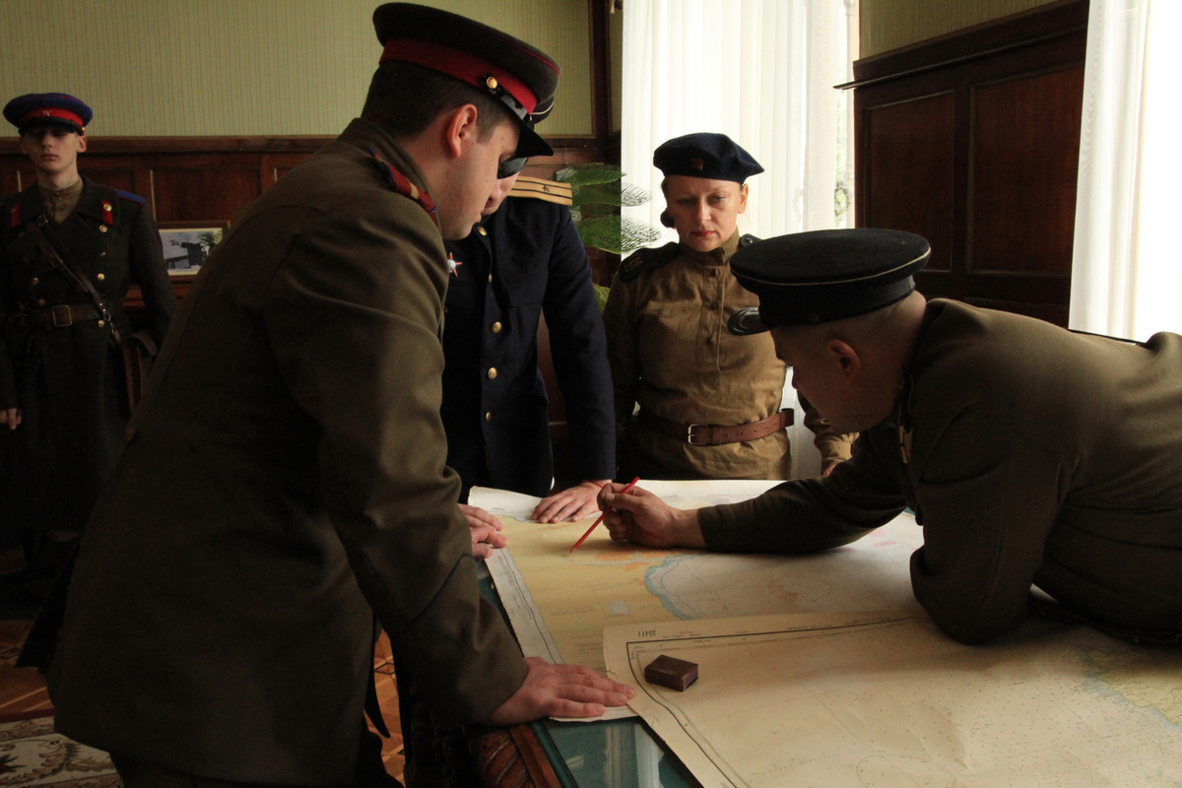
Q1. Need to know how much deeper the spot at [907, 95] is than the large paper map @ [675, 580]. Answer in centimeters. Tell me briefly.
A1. Just about 149 cm.

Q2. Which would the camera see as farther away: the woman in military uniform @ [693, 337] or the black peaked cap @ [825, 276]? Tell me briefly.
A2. Farther: the woman in military uniform

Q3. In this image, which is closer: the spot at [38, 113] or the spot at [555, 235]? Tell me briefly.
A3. The spot at [555, 235] sits closer.

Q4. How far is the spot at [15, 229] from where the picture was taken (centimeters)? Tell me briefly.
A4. It's roughly 371 cm from the lens.

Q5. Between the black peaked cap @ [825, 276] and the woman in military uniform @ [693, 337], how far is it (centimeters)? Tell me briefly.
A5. About 112 cm apart.

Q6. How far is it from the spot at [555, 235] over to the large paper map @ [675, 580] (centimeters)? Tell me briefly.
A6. About 93 cm, straight-line.

